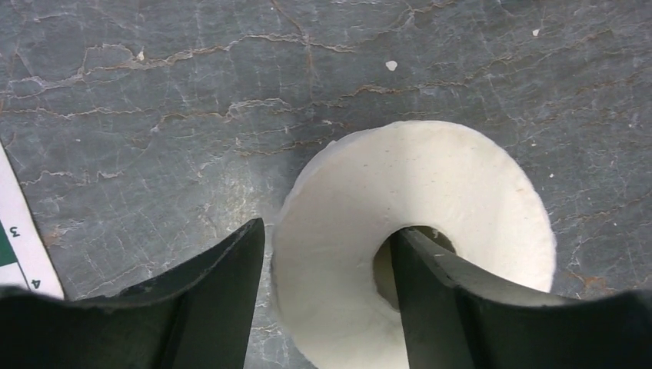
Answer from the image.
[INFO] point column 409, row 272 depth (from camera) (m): 0.113
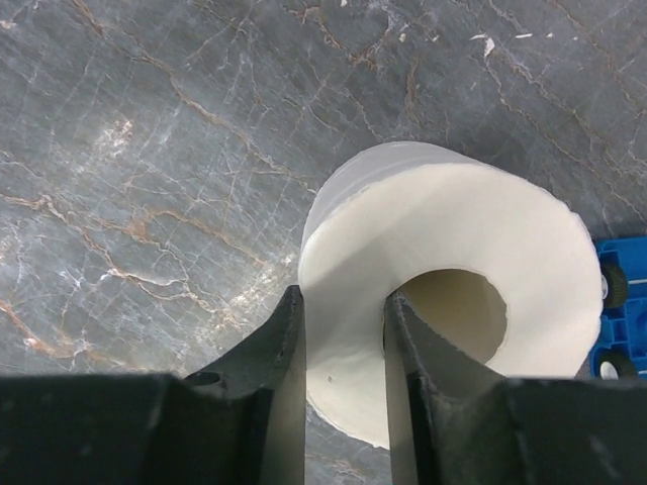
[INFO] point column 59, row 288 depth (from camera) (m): 0.244
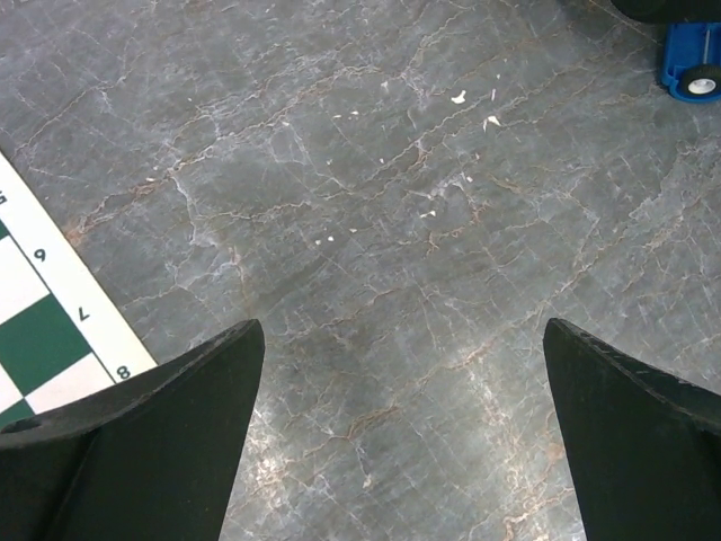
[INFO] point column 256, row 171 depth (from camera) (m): 0.281
